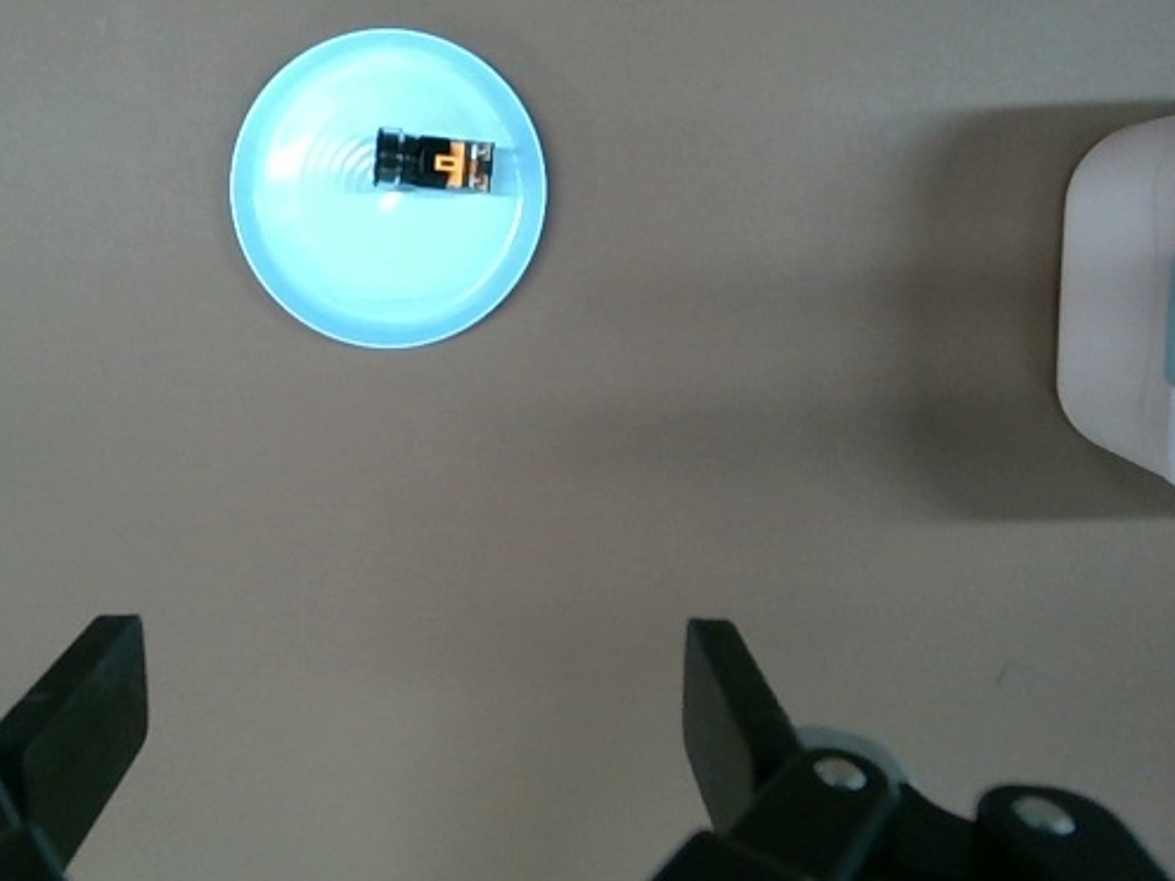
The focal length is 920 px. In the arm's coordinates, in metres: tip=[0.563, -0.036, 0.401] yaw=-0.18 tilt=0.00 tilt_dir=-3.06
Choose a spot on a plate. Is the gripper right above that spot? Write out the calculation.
Plate: at (302, 247)
Spot straight below the gripper: (459, 365)
Gap right in the picture ~ -0.094 m
Gap up in the picture ~ 0.073 m
Picture right, in the arm's axes = (cos(yaw), sin(yaw)) = (cos(-0.18), sin(-0.18)) = (0.984, -0.179)
Picture up, in the arm's axes = (-sin(yaw), cos(yaw)) = (0.179, 0.984)
Move = gap right * picture right + gap up * picture up = -0.094 * (0.984, -0.179) + 0.073 * (0.179, 0.984) = (-0.079, 0.089) m
Goal = tip + move = (0.563, -0.036) + (-0.079, 0.089) = (0.484, 0.053) m
Distance to move = sqrt((-0.079)**2 + 0.089**2) = 0.119 m
Lined up (within 0.02 m)? 0.119 >= 0.02, so no
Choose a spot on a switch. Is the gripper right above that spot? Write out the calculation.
Switch: at (453, 169)
Spot straight below the gripper: (459, 365)
Gap right in the picture ~ 0.000 m
Gap up in the picture ~ 0.116 m
Picture right, in the arm's axes = (cos(yaw), sin(yaw)) = (cos(-0.18), sin(-0.18)) = (0.984, -0.179)
Picture up, in the arm's axes = (-sin(yaw), cos(yaw)) = (0.179, 0.984)
Move = gap right * picture right + gap up * picture up = 0.000 * (0.984, -0.179) + 0.116 * (0.179, 0.984) = (0.021, 0.114) m
Goal = tip + move = (0.563, -0.036) + (0.021, 0.114) = (0.584, 0.078) m
Distance to move = sqrt(0.021**2 + 0.114**2) = 0.116 m
Lined up (within 0.02 m)? 0.116 >= 0.02, so no
